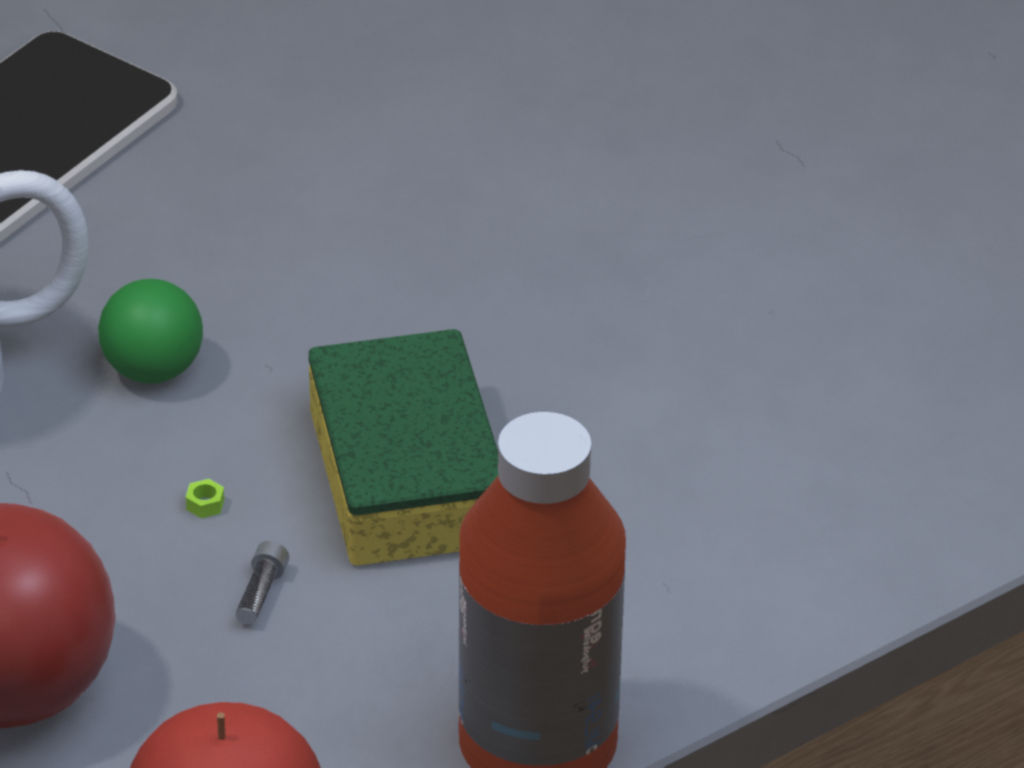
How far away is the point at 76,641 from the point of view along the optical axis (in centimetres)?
132.6

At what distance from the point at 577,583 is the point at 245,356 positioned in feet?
0.900

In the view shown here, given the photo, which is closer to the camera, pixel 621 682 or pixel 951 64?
pixel 621 682

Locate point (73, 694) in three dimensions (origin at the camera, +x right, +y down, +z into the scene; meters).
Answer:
(-0.150, 0.106, 1.340)

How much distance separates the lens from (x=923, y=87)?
1.646 meters

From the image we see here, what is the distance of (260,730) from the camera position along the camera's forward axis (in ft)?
4.195

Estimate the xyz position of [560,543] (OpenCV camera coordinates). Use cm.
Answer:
(1.6, 5.2, 127.4)

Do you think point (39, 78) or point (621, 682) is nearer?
point (621, 682)

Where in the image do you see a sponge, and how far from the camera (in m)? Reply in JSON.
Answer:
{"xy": [401, 442], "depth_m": 1.427}

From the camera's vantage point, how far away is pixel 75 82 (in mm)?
1629

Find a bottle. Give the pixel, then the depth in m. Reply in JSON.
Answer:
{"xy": [541, 606], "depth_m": 1.280}

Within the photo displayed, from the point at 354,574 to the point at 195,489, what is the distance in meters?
0.071

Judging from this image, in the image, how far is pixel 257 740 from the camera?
1.275m

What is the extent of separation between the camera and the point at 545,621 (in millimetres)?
1285

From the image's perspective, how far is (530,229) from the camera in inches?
61.89

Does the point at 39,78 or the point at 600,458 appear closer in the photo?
the point at 600,458

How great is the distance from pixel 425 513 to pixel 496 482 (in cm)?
13.0

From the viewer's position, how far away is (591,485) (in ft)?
4.213

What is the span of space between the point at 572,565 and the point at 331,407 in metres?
0.193
